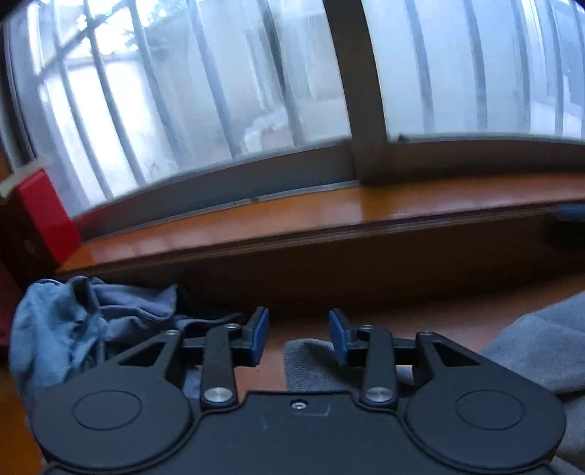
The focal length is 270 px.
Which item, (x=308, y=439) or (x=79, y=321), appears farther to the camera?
(x=79, y=321)

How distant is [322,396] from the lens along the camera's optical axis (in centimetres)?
6.1

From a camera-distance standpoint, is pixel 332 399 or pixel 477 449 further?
pixel 332 399

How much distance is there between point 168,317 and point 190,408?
0.244 metres

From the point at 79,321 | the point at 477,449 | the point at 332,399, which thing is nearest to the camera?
the point at 477,449

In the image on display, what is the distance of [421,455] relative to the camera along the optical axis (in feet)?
0.128

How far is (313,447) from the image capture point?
4.5 cm

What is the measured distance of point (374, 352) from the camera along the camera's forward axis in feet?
0.267

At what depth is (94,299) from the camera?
25.7 cm

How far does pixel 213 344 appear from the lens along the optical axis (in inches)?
3.40

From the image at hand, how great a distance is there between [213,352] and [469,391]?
77 millimetres

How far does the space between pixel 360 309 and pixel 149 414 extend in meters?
0.255

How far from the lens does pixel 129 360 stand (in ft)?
0.239

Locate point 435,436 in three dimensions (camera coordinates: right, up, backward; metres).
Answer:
(0.029, -0.039, -0.042)

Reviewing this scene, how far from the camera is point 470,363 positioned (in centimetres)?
7.0

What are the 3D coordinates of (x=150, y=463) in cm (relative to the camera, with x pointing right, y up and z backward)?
(-2.8, -4.1, -3.5)

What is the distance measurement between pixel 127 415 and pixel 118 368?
0.87 inches

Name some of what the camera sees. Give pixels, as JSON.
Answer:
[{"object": "grey garment", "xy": [540, 350]}]
